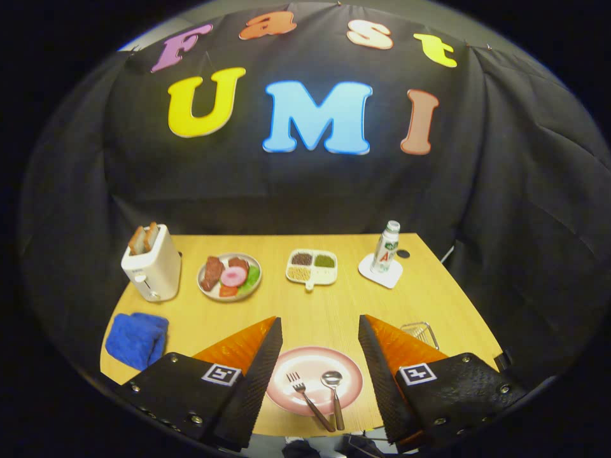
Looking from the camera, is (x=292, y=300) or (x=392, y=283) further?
(x=392, y=283)

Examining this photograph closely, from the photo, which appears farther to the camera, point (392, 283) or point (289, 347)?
point (392, 283)

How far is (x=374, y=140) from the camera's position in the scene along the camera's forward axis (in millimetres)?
629

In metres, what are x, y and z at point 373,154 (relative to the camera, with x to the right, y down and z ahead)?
(0.231, -0.301, 0.661)

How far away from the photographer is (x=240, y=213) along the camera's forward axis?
0.78 meters

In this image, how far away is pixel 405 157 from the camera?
2.194 ft

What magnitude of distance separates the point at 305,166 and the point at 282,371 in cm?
67.5

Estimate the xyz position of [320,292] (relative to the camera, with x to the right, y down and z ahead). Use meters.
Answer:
(0.041, 0.209, 0.576)

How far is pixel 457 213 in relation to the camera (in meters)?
0.78

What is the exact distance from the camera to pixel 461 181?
705 mm

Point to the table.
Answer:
(324, 312)

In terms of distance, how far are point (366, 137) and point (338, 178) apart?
19.6cm

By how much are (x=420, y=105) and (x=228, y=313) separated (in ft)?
3.22

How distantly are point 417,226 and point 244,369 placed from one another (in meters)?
0.96

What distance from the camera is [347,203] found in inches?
30.55

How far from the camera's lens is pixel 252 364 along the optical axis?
7.7 cm

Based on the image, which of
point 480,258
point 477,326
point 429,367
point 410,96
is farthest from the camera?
point 480,258

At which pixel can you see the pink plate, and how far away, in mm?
[293,366], 337 mm

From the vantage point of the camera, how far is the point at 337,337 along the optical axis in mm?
424
